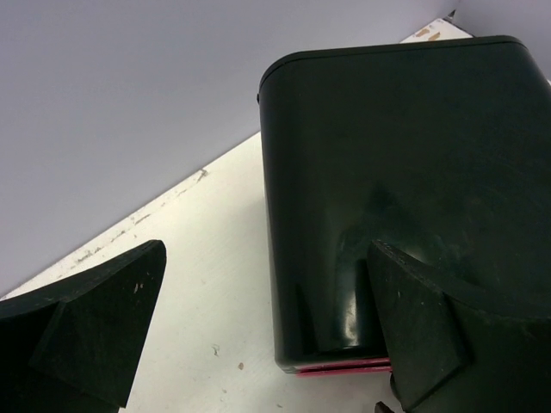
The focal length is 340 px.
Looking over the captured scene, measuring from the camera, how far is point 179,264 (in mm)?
349

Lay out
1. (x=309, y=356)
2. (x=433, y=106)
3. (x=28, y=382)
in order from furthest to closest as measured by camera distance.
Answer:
1. (x=433, y=106)
2. (x=309, y=356)
3. (x=28, y=382)

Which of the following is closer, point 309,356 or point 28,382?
point 28,382

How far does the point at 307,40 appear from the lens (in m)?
0.371

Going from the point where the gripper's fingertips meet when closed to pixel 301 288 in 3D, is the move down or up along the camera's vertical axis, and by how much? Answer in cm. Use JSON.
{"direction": "down", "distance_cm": 2.0}

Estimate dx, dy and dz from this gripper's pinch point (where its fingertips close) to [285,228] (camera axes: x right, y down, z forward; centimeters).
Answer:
(1.0, -0.7, 2.5)

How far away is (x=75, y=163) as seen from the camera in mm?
292

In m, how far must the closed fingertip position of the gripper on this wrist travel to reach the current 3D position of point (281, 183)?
0.048

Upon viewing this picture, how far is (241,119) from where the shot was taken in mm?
390

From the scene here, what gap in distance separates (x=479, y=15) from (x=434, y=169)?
1.641 ft

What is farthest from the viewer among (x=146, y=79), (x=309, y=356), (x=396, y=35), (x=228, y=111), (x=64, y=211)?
(x=396, y=35)

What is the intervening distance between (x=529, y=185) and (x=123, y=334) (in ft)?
0.628

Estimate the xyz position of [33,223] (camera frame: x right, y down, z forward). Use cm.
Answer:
(-22.5, 1.1, 30.6)

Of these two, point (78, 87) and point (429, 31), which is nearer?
point (78, 87)

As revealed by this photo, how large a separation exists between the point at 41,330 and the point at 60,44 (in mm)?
225

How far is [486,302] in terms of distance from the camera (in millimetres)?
76

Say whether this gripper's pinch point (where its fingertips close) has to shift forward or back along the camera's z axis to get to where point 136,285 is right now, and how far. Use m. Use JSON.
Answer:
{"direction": "back", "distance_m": 0.029}

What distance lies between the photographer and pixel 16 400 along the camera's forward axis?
0.070m

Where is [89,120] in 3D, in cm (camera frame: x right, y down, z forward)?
(-15.5, -7.4, 27.4)

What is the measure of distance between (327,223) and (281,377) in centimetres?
19.5

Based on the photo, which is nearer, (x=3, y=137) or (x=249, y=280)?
(x=3, y=137)

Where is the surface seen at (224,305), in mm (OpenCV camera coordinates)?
(-52, 92, 329)

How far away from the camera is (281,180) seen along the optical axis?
0.186 m

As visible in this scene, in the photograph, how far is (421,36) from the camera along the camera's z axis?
1.653 ft

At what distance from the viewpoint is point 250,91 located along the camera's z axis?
1.209 ft

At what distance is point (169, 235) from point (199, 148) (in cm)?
10.2

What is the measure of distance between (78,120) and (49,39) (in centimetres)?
6.4
